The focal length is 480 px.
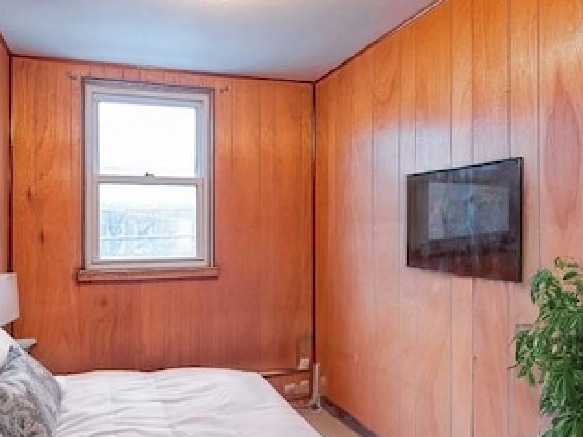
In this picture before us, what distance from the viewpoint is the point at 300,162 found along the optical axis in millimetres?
4135

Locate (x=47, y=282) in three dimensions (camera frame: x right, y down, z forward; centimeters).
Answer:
(-180, 47, 324)

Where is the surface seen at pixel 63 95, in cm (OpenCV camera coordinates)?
(-170, -91, 331)

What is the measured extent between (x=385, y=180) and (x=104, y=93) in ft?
7.00

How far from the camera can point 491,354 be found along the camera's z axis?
2411 mm

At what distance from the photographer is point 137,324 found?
3502mm

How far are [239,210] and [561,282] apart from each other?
235 cm

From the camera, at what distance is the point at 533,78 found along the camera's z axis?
2249 mm

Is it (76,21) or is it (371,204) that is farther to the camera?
(371,204)

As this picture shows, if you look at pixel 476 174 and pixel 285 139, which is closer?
pixel 476 174

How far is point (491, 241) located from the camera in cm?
240

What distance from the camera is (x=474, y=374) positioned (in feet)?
8.21

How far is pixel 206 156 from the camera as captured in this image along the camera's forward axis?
3.80m

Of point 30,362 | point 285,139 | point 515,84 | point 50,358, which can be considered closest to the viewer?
point 30,362

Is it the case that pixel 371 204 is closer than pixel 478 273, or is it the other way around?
pixel 478 273

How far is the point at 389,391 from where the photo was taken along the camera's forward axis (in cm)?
315

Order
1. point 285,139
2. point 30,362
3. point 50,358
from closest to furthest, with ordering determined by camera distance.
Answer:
point 30,362
point 50,358
point 285,139

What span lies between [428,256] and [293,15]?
5.16ft

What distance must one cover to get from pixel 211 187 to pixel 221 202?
0.46 ft

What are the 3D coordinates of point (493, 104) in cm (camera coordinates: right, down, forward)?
(89, -53, 245)

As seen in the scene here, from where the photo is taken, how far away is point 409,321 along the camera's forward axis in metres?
3.00

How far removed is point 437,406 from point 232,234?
1.90 meters

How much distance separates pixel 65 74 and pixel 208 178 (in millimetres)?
1330
